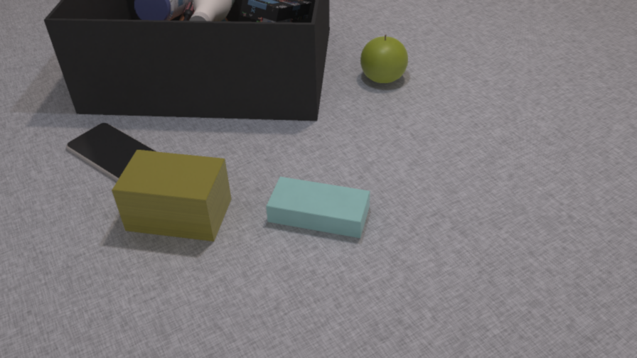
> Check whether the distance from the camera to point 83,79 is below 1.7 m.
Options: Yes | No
Yes
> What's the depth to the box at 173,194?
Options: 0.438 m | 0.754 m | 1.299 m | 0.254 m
0.754 m
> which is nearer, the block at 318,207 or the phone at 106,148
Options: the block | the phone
the block
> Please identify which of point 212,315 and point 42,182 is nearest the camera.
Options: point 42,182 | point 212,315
point 212,315
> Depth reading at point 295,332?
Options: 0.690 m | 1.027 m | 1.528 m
0.690 m
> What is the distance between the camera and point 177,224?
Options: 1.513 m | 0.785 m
0.785 m
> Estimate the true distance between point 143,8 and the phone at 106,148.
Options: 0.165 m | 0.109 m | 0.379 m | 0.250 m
0.250 m
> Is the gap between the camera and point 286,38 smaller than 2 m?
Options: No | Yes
Yes
